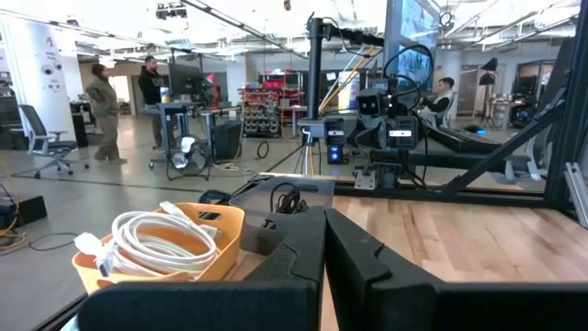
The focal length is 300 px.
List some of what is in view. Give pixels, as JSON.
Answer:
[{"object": "coiled white cable", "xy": [165, 244]}]

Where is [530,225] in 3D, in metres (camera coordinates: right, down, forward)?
(0.454, 0.112, 0.571)

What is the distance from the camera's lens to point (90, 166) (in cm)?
358.2

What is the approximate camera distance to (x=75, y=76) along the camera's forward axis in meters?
4.363

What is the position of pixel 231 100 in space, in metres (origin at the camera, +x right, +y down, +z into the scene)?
(-1.039, -1.068, 4.706)

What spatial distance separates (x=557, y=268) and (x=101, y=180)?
3.607 metres

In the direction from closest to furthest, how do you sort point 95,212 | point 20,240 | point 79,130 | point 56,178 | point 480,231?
point 480,231
point 20,240
point 95,212
point 56,178
point 79,130

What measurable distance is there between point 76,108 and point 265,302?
543.2 centimetres

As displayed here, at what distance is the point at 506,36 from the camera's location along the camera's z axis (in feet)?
13.364

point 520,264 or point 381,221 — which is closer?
point 520,264

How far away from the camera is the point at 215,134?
3830 millimetres

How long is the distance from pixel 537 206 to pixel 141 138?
4.890 metres

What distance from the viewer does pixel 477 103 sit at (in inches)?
160.14

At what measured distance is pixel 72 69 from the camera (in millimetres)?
4325

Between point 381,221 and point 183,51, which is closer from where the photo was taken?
point 381,221

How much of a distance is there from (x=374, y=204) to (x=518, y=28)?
15.903ft

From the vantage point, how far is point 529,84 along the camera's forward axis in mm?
3981

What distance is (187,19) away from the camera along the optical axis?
4431mm
